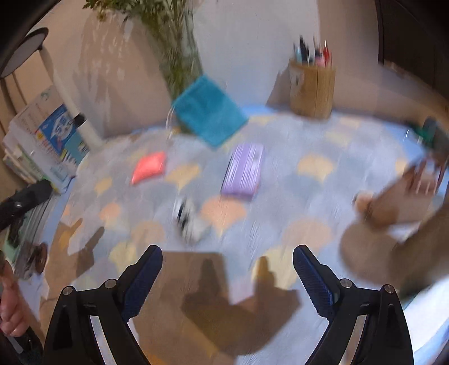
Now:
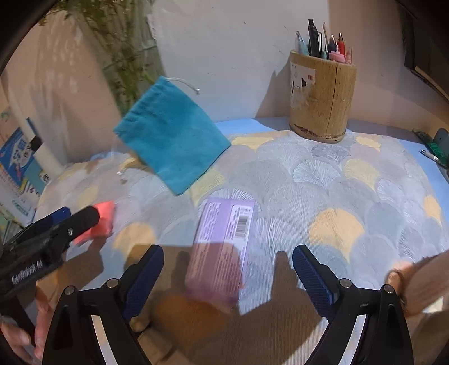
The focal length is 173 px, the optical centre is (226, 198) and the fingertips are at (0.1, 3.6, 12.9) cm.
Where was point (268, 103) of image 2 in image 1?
[275, 93]
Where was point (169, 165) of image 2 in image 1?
[207, 130]
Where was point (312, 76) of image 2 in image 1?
[302, 76]
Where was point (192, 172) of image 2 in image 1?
[223, 134]
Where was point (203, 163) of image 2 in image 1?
[230, 130]
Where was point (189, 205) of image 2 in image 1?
[223, 152]
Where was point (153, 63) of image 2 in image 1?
[195, 64]
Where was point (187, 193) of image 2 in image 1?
[221, 146]
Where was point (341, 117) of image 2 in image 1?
[324, 104]
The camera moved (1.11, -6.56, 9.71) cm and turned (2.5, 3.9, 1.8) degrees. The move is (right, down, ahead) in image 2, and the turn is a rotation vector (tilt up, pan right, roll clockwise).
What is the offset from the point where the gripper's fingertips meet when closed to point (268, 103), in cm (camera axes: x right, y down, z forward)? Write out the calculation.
Match in image 1: (275, 93)
Lens distortion: too large to triangulate
Depth ≈ 24.7 cm
Right of the camera ≈ 6.9 cm
Down from the camera ≈ -15.6 cm
From the fingertips = (right, down, depth) - fingertips = (6.9, -15.6, 24.7) - (0.1, 3.6, 12.9) = (6.8, -19.2, 11.8) cm
Between the fingers? no
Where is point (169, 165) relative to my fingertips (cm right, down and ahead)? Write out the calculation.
Match in image 1: (207, 130)
Lens distortion: too large to triangulate
Depth ≈ 18.9 cm
Right of the camera ≈ -6.6 cm
Down from the camera ≈ -3.9 cm
From the fingertips = (right, down, depth) - fingertips = (-6.6, -3.9, 18.9) - (0.1, 3.6, 12.9) = (-6.7, -7.5, 6.0) cm
Between the fingers? no
